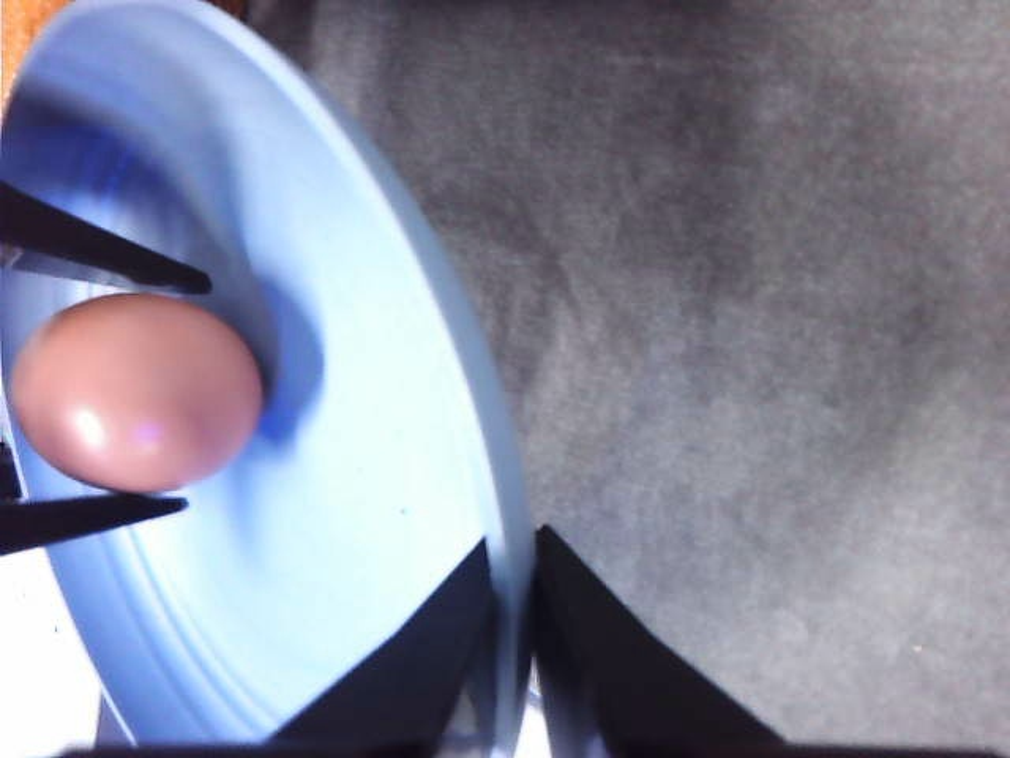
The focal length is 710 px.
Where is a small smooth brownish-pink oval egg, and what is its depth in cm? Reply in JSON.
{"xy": [138, 390], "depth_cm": 14.5}
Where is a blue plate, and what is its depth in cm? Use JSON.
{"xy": [163, 125], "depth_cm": 15.7}
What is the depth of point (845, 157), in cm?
16.6
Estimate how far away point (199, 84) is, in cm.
13.9
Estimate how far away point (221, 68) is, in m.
0.131
